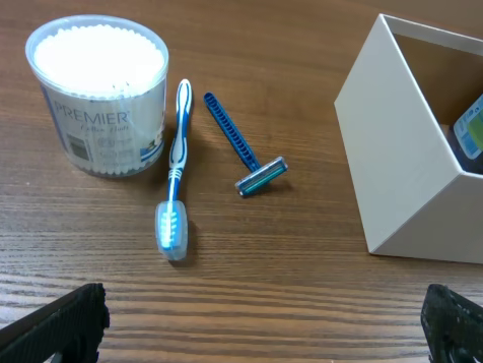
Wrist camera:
the white-and-blue toothbrush lateral side vs the fingertips ... Left
forward gripper travel left to the blue razor at 264,173 ... 16.8 centimeters
TCP approach distance the white-and-blue toothbrush ... 11.3 centimeters
